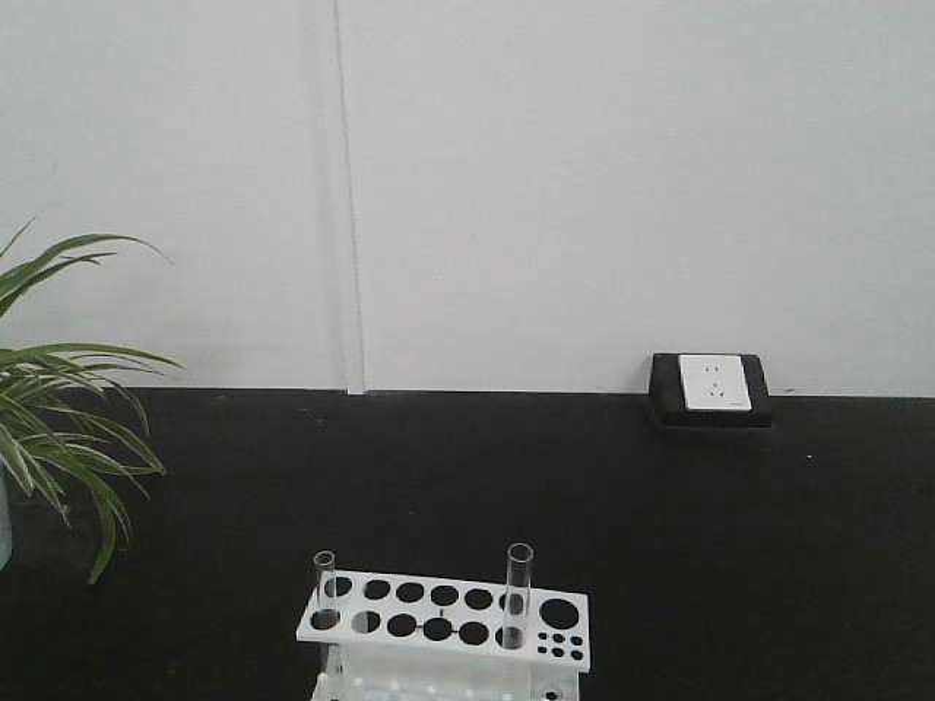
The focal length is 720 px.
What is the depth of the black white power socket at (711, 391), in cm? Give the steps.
Endpoints: (711, 354), (711, 428)
Real size ≈ 10.8 cm
Size in pixels = 428 - 354 = 74 px
Distance = focal length × real size / size in pixels = 720 × 10.8 / 74 = 105.1 cm
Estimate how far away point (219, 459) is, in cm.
93.0
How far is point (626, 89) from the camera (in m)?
0.890
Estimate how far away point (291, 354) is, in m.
1.053
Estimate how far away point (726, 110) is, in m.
0.902
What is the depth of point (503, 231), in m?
0.968
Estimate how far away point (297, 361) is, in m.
1.060
